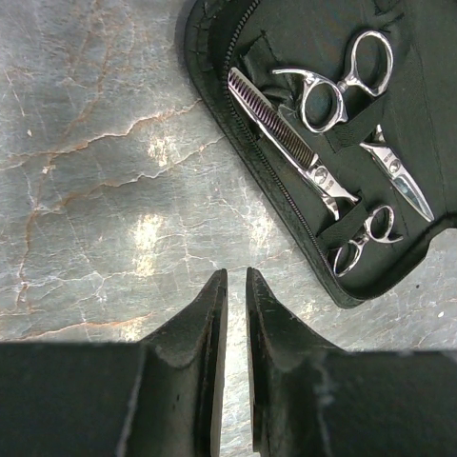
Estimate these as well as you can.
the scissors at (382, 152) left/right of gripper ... right
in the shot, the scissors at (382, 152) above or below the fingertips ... above
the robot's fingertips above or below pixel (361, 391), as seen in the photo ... above
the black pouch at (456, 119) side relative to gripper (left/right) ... right
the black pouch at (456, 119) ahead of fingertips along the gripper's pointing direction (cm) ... 11.4
